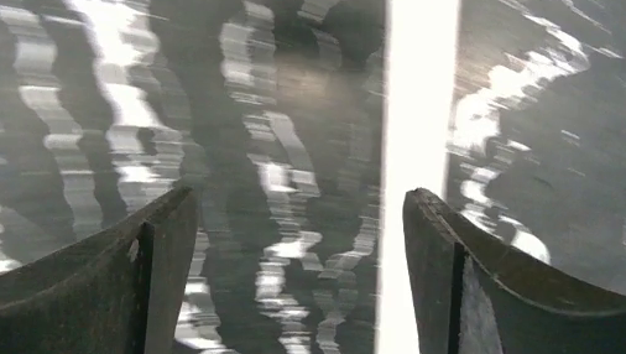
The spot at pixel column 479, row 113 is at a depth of 228 millimeters.
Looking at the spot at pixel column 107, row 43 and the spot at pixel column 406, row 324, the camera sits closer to the spot at pixel column 107, row 43.
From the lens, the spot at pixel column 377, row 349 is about 296 millimeters away.
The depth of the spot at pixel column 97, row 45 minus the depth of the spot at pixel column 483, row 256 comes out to 135 millimeters.
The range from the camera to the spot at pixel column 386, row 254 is 266 millimeters.
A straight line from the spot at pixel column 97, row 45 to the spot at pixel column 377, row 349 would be 208 millimeters long.
